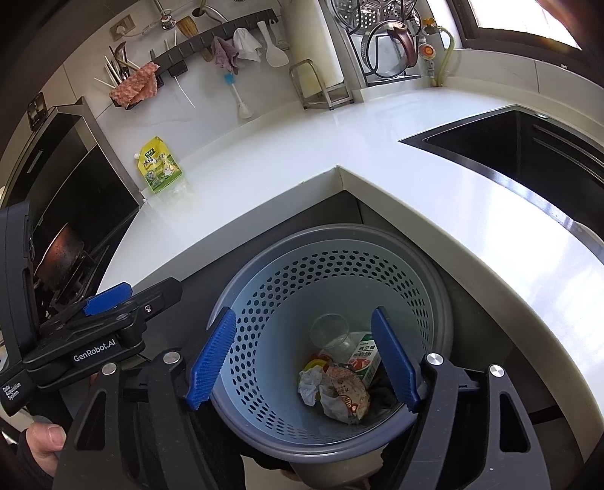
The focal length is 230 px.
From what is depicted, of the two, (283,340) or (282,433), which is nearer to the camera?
(282,433)

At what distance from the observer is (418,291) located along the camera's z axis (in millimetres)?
229

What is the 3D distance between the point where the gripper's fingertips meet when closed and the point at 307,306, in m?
0.257

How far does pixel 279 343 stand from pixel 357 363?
0.138 m

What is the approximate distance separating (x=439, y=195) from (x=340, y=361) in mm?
357

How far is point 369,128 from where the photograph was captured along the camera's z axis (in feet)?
1.112

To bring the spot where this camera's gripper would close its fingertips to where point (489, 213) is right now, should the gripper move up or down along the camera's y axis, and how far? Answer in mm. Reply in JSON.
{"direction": "up", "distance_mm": 70}

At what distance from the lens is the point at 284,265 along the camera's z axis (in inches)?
12.88

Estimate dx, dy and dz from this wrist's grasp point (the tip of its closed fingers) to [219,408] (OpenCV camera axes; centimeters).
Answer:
(-8.4, 11.2, 5.3)

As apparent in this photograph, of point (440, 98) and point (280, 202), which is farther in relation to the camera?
point (440, 98)

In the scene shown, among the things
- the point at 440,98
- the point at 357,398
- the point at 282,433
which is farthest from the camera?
the point at 440,98

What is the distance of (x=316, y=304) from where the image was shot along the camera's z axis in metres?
0.386

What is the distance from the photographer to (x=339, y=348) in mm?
438

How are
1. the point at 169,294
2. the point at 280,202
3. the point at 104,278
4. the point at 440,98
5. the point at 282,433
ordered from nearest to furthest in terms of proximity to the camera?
the point at 169,294, the point at 282,433, the point at 280,202, the point at 104,278, the point at 440,98

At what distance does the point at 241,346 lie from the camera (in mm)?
290

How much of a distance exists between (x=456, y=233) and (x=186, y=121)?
0.824 meters

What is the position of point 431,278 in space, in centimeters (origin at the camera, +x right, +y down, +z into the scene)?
(11.9, 1.9, 19.1)

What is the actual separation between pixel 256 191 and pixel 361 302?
236 mm

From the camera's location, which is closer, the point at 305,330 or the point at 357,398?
the point at 357,398

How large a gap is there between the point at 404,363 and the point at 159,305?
0.467 ft

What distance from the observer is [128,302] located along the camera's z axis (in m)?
0.110

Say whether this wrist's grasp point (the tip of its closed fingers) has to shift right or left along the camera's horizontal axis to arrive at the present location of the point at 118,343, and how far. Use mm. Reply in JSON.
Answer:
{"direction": "left", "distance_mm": 105}

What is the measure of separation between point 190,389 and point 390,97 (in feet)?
2.309

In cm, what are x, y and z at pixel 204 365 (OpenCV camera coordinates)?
(-3.7, 4.1, 7.5)

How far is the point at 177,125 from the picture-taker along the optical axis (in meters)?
0.612

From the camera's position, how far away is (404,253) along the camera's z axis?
0.227 meters

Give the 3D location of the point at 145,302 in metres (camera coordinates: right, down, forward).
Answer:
(-0.098, 0.028, 0.118)
